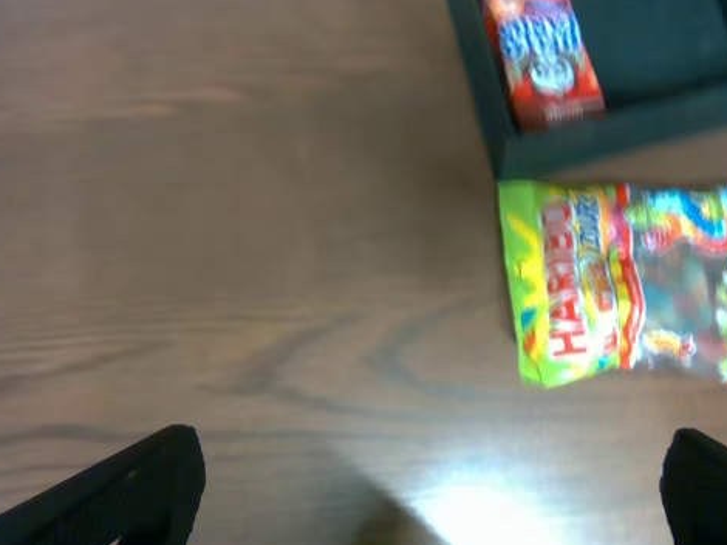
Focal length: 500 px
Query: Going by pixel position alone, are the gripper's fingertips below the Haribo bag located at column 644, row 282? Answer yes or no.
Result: Yes.
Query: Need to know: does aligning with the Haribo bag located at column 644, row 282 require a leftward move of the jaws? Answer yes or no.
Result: no
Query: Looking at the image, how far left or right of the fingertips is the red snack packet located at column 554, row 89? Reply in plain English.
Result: Roughly 7.8 centimeters right for the red snack packet located at column 554, row 89.
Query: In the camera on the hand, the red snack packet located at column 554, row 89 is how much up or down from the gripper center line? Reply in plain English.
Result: Move 3.9 centimeters up.
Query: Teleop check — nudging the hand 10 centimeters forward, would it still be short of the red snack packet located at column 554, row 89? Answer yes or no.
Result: yes
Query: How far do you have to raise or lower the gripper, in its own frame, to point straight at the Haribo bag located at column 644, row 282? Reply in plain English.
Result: For the arm to point straight at the Haribo bag located at column 644, row 282, its up/down shift in the end effector's frame is 7.1 centimeters down.
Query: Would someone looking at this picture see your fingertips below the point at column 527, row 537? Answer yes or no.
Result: No.
